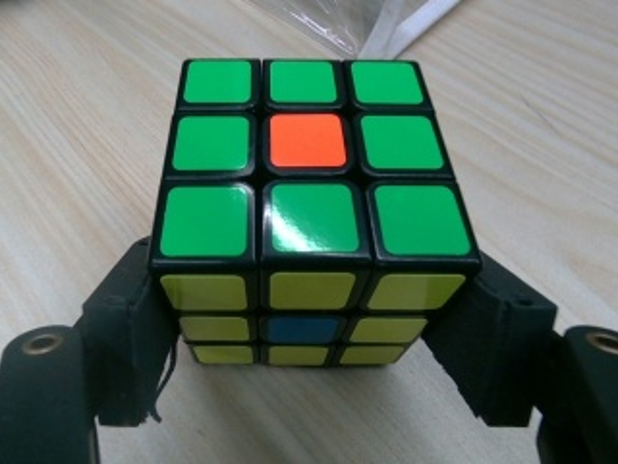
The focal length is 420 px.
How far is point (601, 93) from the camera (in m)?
0.176
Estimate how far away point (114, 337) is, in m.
0.063
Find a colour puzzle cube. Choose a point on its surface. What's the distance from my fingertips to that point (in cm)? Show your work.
Where the fingertips would meet: pixel (295, 256), depth ≈ 11.2 cm
Colour puzzle cube: pixel (315, 248), depth ≈ 6.3 cm
Forward = object depth - fingertip depth = 6.3 - 11.2 = -4.9 cm
Right of the fingertips ≈ -0.1 cm
Down from the fingertips ≈ -0.4 cm
Distance = √(forward² + right² + down²) = √((-4.9)² + (-0.1)² + (-0.4)²) = 4.9 cm
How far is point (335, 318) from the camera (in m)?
0.077
